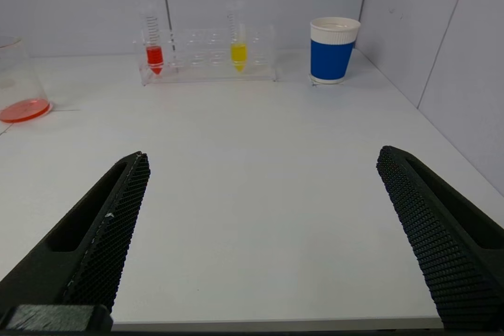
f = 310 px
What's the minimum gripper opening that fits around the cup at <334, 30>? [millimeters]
Roughly 63 mm.
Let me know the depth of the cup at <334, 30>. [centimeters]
The camera is 45.5 cm from the cup at <334, 30>.
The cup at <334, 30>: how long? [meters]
It's 0.110 m long.
